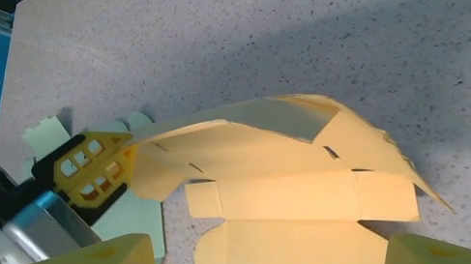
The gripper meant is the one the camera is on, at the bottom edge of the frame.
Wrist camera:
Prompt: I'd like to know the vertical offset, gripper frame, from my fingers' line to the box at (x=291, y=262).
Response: Should be 18.2 centimetres down.

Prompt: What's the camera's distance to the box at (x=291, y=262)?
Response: 31.8 centimetres from the camera.

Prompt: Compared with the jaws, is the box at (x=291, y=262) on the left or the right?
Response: Right, that's it.

